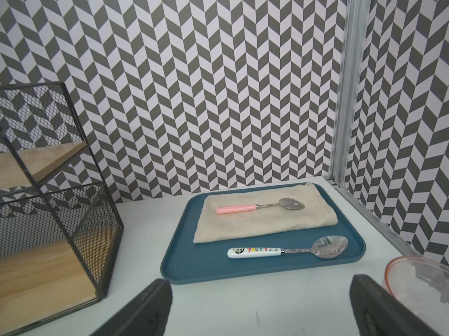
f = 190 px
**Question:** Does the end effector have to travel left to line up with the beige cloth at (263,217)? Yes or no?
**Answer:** no

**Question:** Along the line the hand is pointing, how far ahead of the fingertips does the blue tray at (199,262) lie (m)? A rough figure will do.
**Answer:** approx. 0.14 metres

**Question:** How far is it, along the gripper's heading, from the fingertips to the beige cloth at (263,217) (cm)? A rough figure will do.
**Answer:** approx. 23 centimetres

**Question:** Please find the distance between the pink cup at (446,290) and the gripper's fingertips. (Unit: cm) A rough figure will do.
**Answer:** approx. 20 centimetres

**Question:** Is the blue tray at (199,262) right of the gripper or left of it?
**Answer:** left

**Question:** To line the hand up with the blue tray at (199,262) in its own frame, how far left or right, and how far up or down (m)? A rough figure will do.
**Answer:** 0.07 metres left, 0.15 metres down

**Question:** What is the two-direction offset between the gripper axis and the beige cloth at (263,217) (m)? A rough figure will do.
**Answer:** 0.03 metres right, 0.14 metres down

